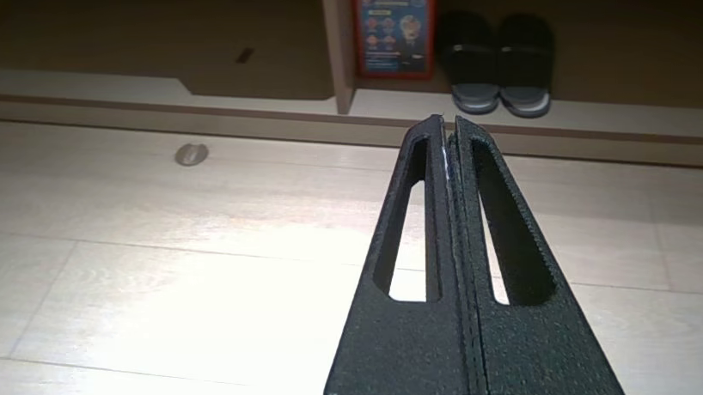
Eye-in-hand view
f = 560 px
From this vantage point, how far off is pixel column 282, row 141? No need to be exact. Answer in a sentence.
From the viewpoint of this photo, pixel column 282, row 141 is 41 inches away.
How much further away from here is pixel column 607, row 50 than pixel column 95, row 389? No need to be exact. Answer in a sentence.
The camera's distance to pixel column 607, row 50 is greater than its distance to pixel column 95, row 389 by 10 inches.
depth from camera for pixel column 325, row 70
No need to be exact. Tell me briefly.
Pixel column 325, row 70 sits 41 inches from the camera.
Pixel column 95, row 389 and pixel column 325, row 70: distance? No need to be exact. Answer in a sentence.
The vector from pixel column 95, row 389 to pixel column 325, row 70 has a length of 25 inches.
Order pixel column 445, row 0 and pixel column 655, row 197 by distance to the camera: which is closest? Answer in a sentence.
From the camera's viewpoint, the closer of pixel column 445, row 0 and pixel column 655, row 197 is pixel column 655, row 197.
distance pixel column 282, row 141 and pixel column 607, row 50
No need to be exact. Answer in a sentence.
The estimated distance from pixel column 607, row 50 to pixel column 282, row 141 is 26 inches.
